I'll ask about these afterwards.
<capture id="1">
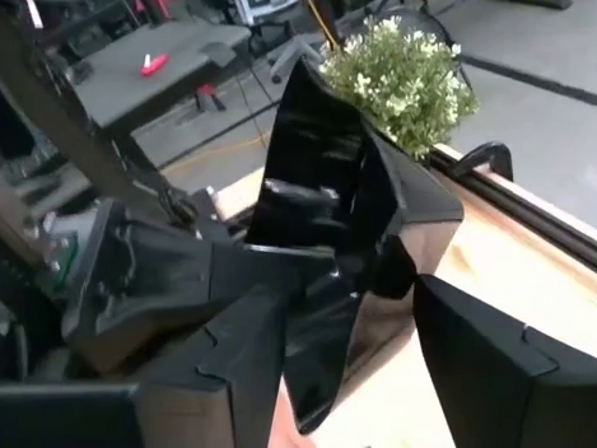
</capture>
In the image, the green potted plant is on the right.
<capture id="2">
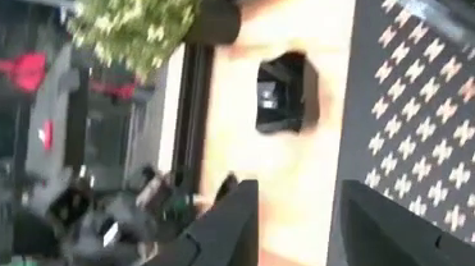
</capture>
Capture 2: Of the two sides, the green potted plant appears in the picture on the left.
